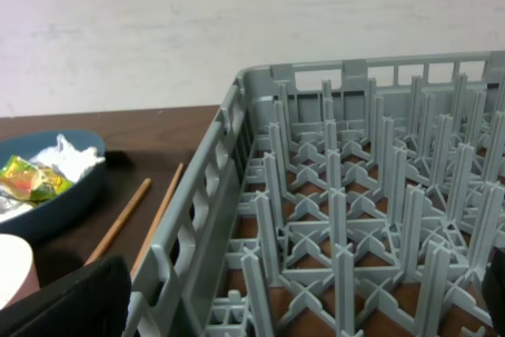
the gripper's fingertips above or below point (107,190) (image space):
below
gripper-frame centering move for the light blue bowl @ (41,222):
left: 24.6 centimeters, down: 13.1 centimeters
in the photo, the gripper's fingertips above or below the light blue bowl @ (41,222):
below
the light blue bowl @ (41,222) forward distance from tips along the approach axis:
20.5 centimeters
